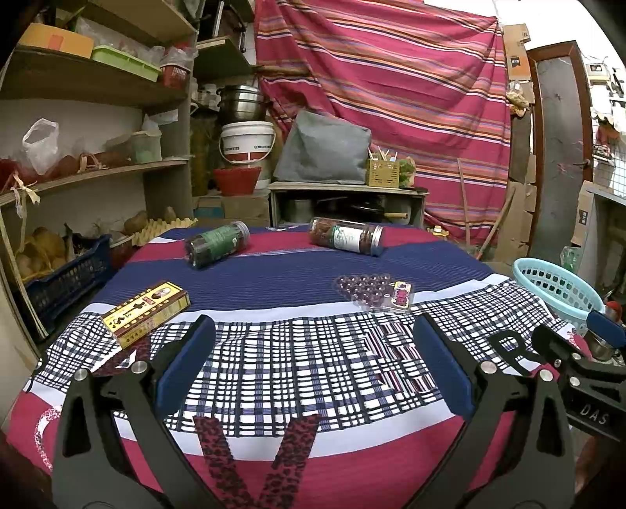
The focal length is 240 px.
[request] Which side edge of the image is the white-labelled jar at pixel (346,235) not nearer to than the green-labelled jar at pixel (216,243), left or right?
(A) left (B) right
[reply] A
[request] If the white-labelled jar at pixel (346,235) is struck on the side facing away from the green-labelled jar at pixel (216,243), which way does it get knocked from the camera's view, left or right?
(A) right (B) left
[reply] B
